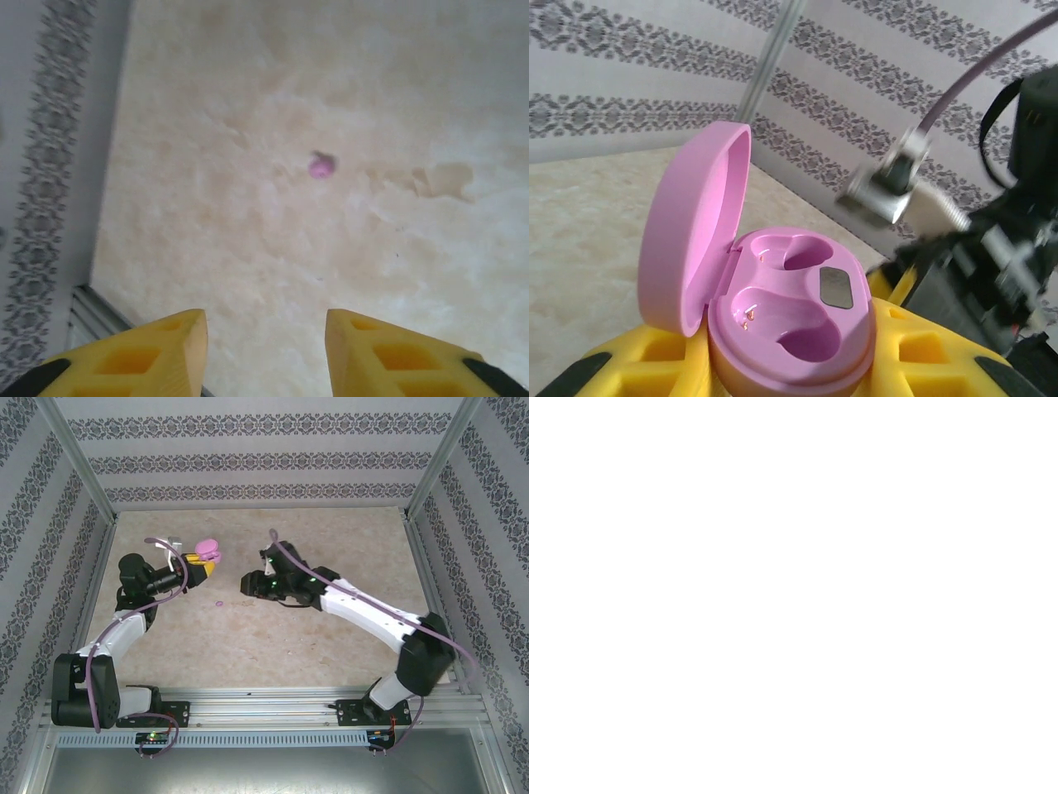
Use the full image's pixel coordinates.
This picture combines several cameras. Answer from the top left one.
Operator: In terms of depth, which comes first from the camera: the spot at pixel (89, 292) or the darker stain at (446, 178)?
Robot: The darker stain at (446, 178) is nearer the lens.
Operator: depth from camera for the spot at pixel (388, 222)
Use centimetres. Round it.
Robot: Around 25 centimetres.
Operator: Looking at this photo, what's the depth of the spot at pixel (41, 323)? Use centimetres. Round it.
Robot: Looks like 59 centimetres.
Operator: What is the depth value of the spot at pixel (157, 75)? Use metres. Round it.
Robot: 0.48 metres.
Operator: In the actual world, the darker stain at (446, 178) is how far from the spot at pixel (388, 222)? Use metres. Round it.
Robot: Somewhere around 0.05 metres.
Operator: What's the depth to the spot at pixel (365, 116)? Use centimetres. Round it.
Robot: Its depth is about 27 centimetres.
